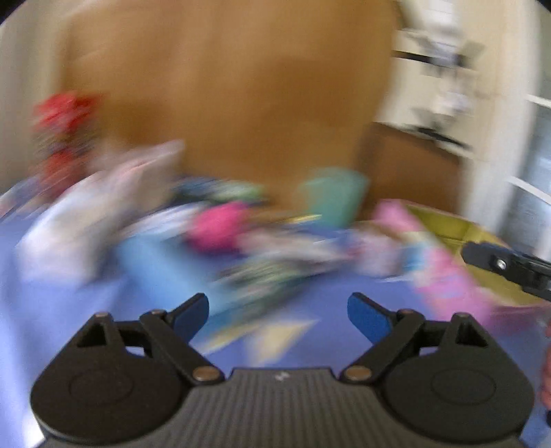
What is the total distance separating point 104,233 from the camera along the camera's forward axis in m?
0.24

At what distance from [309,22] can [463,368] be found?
0.52 metres

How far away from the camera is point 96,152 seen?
0.40 metres

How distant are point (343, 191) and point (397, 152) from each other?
16.8 cm

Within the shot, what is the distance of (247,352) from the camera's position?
19.2 cm

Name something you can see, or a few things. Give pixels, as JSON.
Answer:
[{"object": "blue-covered bench", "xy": [51, 309]}]

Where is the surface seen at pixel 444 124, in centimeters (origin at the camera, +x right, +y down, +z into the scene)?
(37.2, -25.1, 45.3)

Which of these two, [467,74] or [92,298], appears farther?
[467,74]

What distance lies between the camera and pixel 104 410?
3.7 cm

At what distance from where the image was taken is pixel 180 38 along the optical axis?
34.1 cm

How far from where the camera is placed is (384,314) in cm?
9.9

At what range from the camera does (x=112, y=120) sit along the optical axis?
39.9 cm

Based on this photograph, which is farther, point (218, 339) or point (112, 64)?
point (112, 64)

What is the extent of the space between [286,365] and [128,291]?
161 mm

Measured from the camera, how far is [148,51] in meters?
0.34

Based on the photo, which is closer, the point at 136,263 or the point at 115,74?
the point at 136,263

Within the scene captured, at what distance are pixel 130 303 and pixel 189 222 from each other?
0.12m

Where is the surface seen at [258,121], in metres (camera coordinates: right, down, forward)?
(-0.042, -0.209, 0.439)
